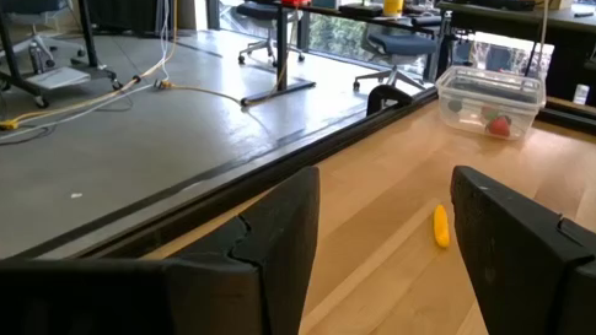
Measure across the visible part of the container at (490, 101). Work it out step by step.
Actual size ≈ 14.5 cm
Edges: (439, 92), (537, 112)
Size in the image = sqrt((537 - 439)^2 + (112 - 92)^2) = 100 px
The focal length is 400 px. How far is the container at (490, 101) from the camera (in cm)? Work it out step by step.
Depth = focal length * actual size / size in the image = 400 * 14.5 / 100 = 58.0 cm
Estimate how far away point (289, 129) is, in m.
2.652
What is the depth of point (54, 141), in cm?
221.4
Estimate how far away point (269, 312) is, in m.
0.065
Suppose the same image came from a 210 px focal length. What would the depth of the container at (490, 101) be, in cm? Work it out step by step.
Depth = focal length * actual size / size in the image = 210 * 14.5 / 100 = 30.4 cm
